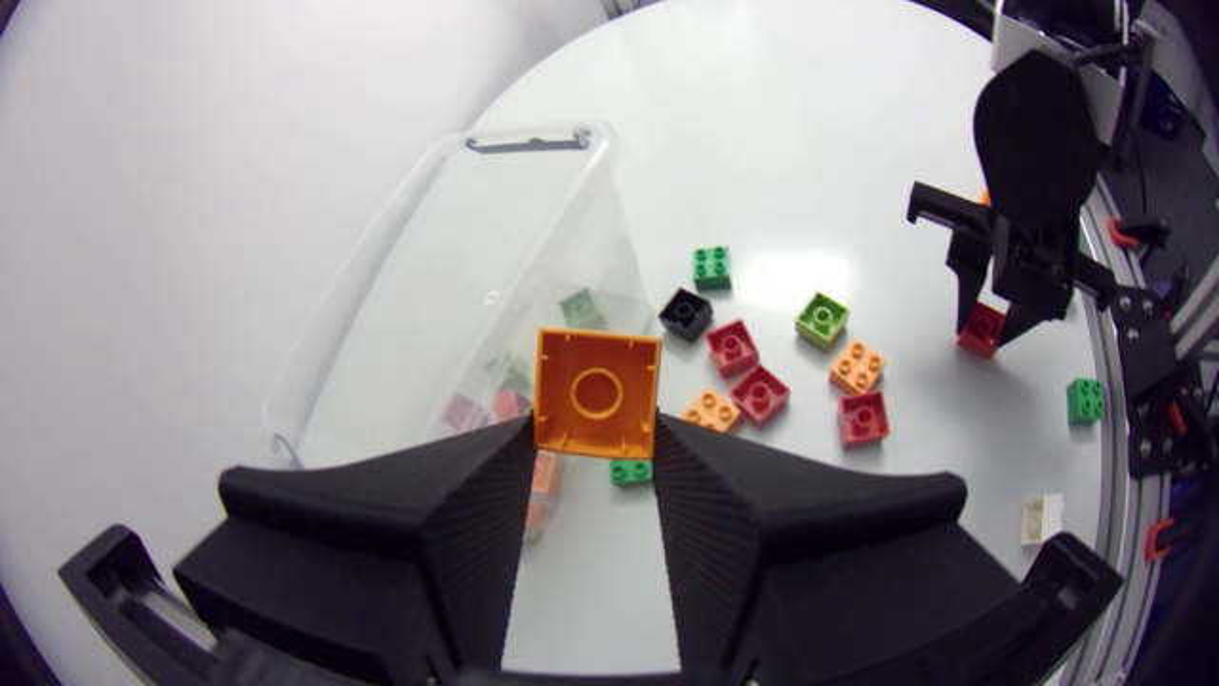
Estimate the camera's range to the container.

332mm

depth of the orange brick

107mm

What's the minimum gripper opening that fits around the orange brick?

30mm

